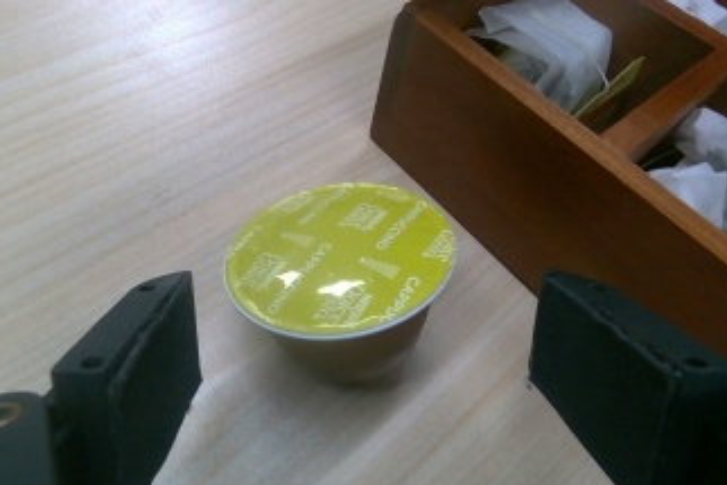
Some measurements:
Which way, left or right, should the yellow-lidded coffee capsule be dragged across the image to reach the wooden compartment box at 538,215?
Right.
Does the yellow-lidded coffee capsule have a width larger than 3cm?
Yes.
